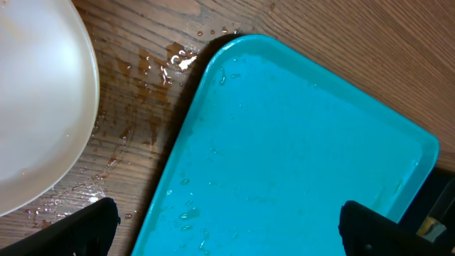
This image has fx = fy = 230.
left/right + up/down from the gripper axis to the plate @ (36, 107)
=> About 13.3 centimetres to the left and 1.6 centimetres up.
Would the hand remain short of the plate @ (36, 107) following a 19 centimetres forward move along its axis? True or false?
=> false
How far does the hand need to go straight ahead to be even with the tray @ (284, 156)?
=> Approximately 15.3 centimetres.
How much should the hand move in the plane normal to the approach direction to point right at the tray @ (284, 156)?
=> To line the gripper up with the tray @ (284, 156) in its own frame, it should move 6.5 centimetres to the right and 7.3 centimetres down.
